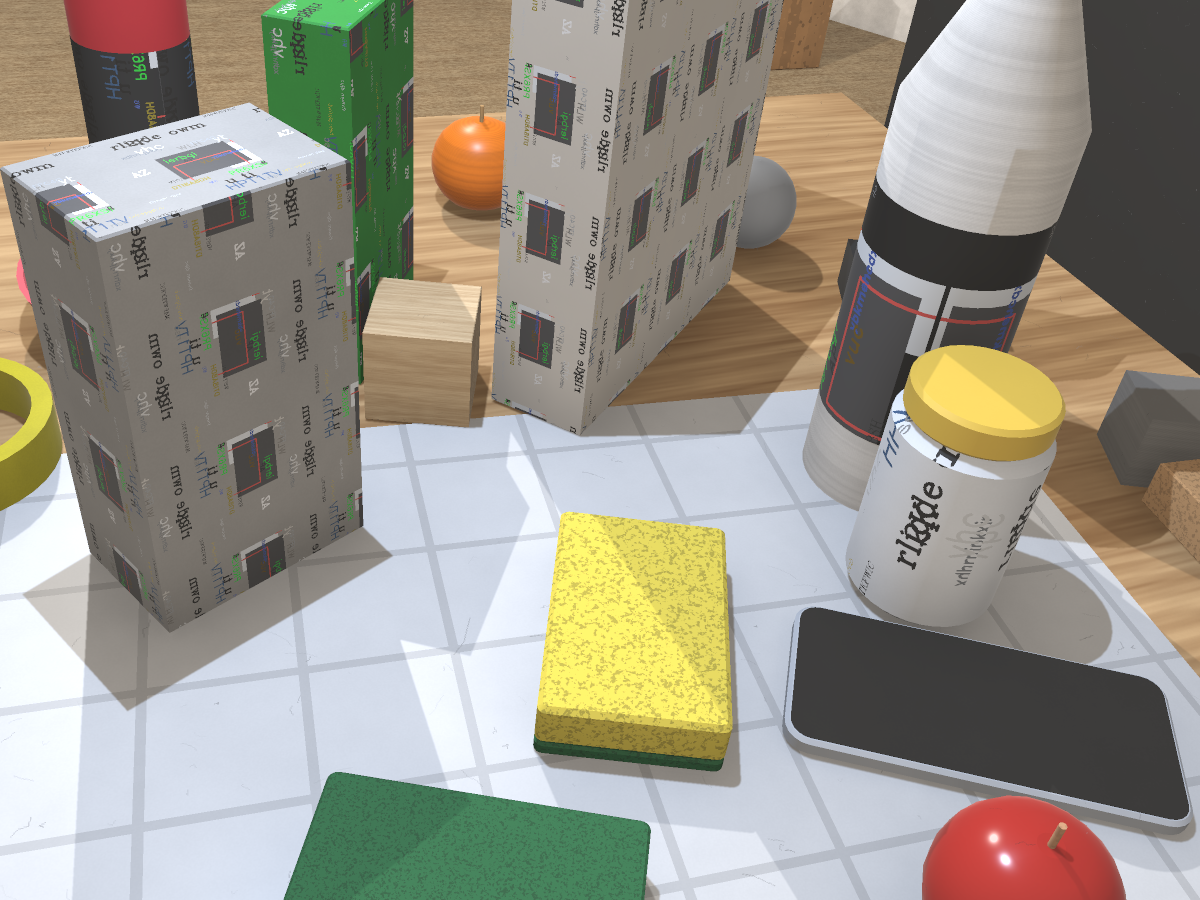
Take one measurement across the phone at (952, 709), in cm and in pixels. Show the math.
Actual span ≈ 15.0 cm
Opposite edges: (788, 672), (1181, 761)
Apparent span = sqrt((1181 - 788)^2 + (761 - 672)^2) = 403 px
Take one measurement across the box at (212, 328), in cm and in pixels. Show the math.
Actual span ≈ 18.0 cm
Opposite edges: (165, 124), (271, 576)
Apparent span = sqrt((271 - 165)^2 + (576 - 124)^2) = 464 px
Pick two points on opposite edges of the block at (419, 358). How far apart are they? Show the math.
Actual span ≈ 7.0 cm
Opposite edges: (414, 422), (426, 281)
Apparent span = sqrt((426 - 414)^2 + (422 - 281)^2) = 142 px
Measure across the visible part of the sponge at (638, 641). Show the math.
Actual span ≈ 6.9 cm
Opposite edges: (546, 631), (729, 651)
Apparent span = sqrt((729 - 546)^2 + (651 - 631)^2) = 184 px
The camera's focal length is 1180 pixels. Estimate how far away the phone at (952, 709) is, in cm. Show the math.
Depth = focal length * actual span / apparent span = 1180 * 15.0 / 403 = 43.9 cm
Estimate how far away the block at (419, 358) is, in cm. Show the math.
Depth = focal length * actual span / apparent span = 1180 * 7.0 / 142 = 58.2 cm
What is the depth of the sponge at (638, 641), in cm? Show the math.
Depth = focal length * actual span / apparent span = 1180 * 6.9 / 184 = 44.2 cm
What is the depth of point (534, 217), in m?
0.522
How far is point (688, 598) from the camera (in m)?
0.464
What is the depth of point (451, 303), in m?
0.568
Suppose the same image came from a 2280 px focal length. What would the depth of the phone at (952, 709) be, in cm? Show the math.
Depth = focal length * actual span / apparent span = 2280 * 15.0 / 403 = 84.9 cm
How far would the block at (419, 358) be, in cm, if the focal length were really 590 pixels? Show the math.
Depth = focal length * actual span / apparent span = 590 * 7.0 / 142 = 29.1 cm
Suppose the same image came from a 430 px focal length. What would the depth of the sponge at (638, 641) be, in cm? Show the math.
Depth = focal length * actual span / apparent span = 430 * 6.9 / 184 = 16.1 cm
